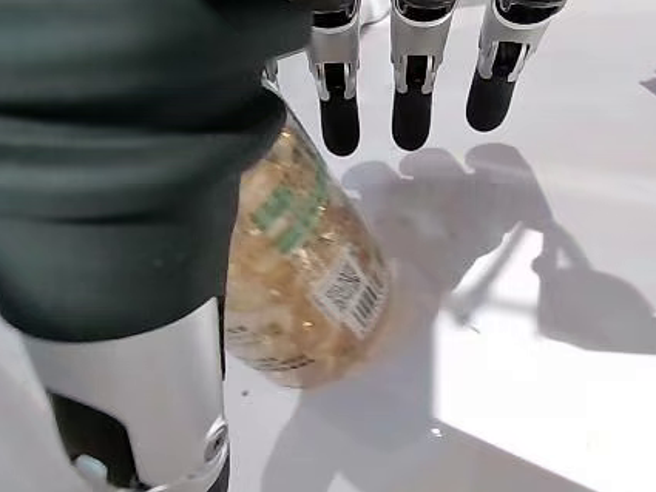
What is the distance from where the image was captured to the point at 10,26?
43 millimetres

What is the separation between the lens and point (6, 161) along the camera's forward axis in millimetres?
49

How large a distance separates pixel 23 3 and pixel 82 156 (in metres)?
0.013

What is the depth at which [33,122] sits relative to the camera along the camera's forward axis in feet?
0.160

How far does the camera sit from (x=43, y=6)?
43 millimetres

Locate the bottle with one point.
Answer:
(300,272)

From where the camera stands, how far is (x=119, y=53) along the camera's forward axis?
0.148 feet

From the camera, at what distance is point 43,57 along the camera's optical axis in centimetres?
4.4

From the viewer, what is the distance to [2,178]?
0.049 meters

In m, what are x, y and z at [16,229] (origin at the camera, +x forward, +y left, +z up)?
(0.053, 0.032, 0.002)

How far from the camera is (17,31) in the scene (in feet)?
0.143

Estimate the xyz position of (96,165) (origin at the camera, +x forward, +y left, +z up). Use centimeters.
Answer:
(4.9, 2.2, 0.8)
